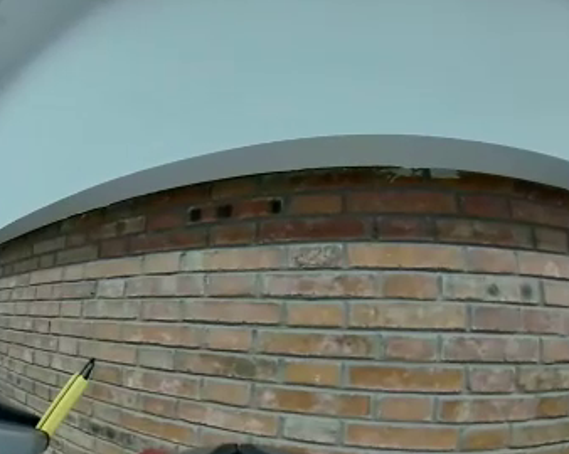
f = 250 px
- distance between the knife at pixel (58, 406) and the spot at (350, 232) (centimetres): 52.2
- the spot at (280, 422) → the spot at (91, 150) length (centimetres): 74.8
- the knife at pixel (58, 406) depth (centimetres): 13.3
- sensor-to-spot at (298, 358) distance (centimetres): 43.5
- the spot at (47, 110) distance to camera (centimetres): 64.9
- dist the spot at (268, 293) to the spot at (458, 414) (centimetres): 44.1
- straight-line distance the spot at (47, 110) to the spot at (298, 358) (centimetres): 105.9
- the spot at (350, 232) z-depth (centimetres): 51.1
